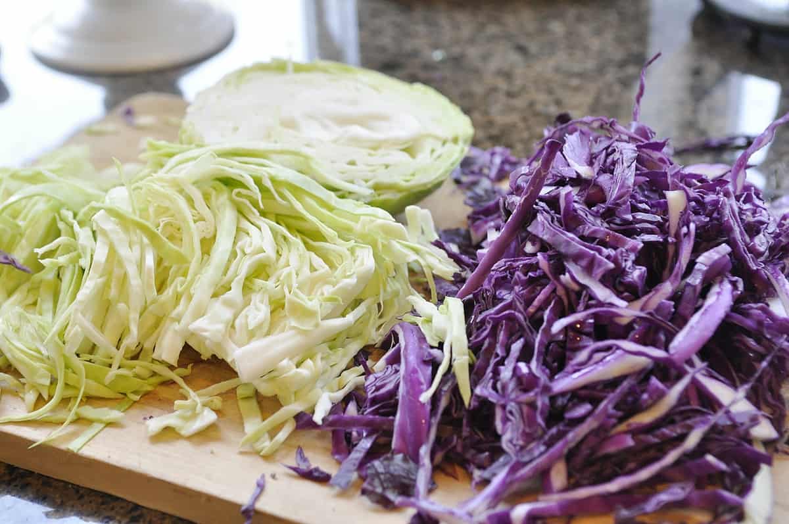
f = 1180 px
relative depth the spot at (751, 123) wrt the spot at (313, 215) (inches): 8.4
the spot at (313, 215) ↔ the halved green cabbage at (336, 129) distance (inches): 3.6
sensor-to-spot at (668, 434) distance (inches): 18.4
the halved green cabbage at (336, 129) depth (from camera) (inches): 25.1
